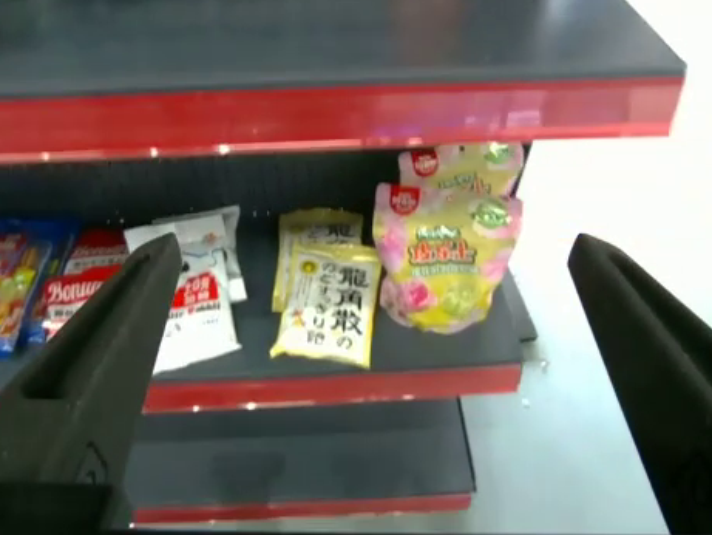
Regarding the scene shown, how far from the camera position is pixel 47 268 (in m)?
0.733

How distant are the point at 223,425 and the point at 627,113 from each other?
0.908 metres

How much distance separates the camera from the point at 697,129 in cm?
172.7

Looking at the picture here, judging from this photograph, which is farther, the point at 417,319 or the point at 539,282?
the point at 539,282

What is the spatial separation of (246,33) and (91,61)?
11.4 centimetres

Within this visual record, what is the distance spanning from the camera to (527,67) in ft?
1.142

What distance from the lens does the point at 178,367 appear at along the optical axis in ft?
2.166

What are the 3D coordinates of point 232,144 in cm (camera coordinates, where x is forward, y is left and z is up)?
(34.5, 8.5, 8.4)

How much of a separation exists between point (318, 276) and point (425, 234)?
18.4cm

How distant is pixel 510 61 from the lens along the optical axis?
0.354 m

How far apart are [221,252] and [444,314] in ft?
1.074

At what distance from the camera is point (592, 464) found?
1.103 m

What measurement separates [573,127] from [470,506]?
909 millimetres

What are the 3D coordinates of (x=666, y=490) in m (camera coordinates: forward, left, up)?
(0.092, -0.055, -0.040)

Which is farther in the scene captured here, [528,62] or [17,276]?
[17,276]

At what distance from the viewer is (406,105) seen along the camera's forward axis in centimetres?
34.4

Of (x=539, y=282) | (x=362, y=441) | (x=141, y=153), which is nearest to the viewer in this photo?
(x=141, y=153)

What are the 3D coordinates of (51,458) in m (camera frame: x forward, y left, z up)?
(0.067, 0.041, -0.026)

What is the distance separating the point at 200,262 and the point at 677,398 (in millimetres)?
687

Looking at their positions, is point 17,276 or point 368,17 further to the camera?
point 17,276

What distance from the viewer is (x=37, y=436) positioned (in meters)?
0.069

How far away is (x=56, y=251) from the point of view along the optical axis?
29.93 inches

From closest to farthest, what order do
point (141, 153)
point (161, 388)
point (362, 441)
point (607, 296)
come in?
1. point (607, 296)
2. point (141, 153)
3. point (161, 388)
4. point (362, 441)
